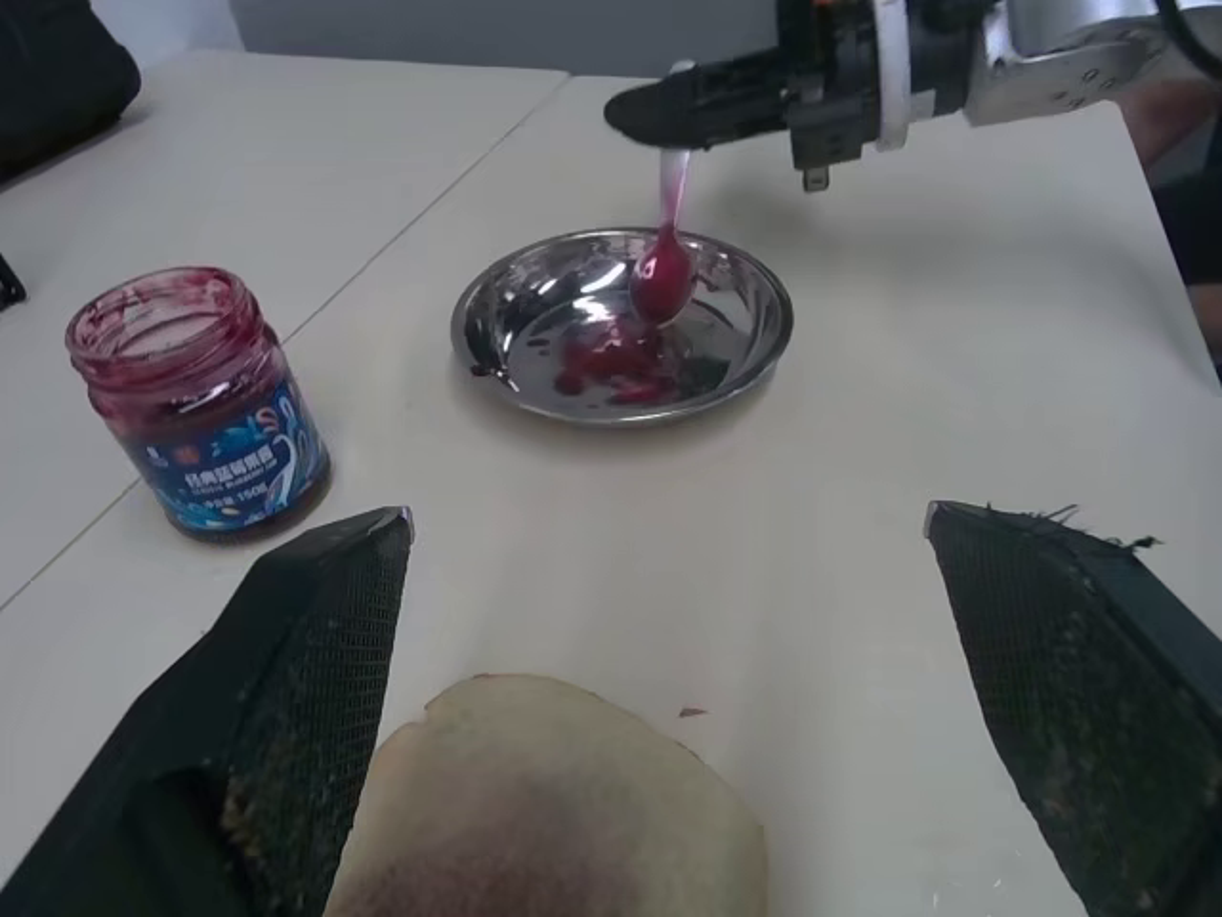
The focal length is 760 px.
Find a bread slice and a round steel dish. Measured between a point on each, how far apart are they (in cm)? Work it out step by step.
Bread slice: at (531, 801), depth: about 17.9 cm
Round steel dish: at (548, 304), depth: about 34.2 cm
Gap across the image: about 15.2 cm
Depth gap = 34.2 - 17.9 = 16.3 cm
Distance = sqrt(gap across the image^2 + depth gap^2) = sqrt(15.2^2 + 16.3^2) = 22.3 cm
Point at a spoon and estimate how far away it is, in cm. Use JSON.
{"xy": [663, 276], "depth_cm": 31.0}
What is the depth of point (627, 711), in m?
0.20
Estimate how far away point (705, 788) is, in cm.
18.1
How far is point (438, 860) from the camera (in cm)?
17.0
